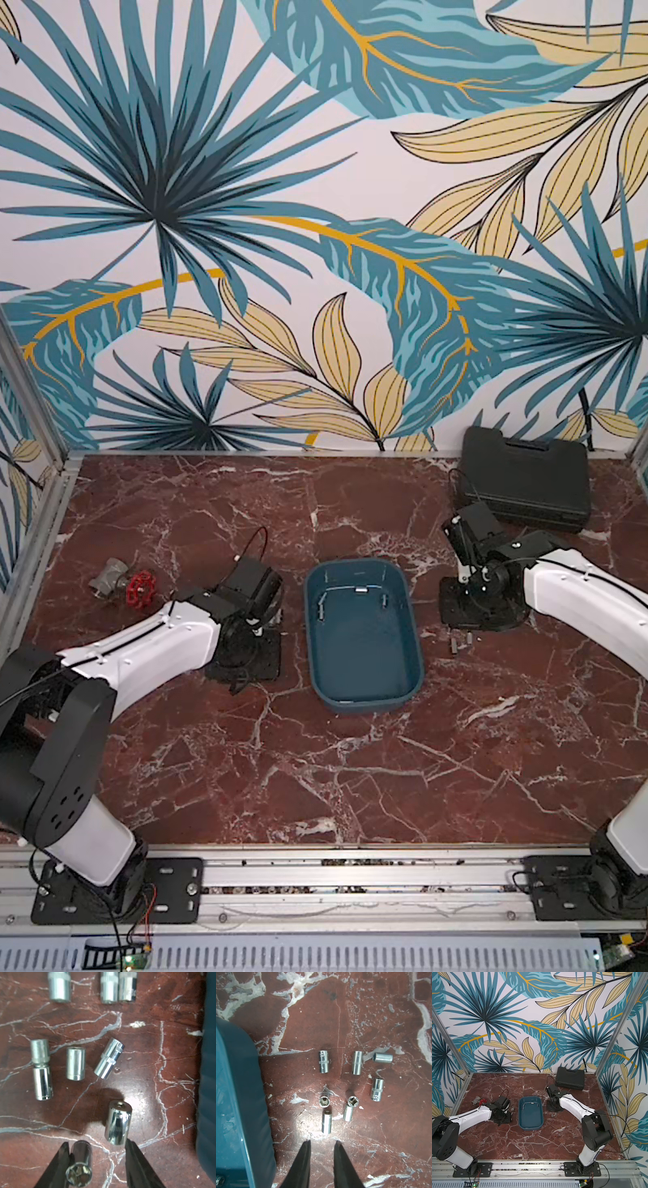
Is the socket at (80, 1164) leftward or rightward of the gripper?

left

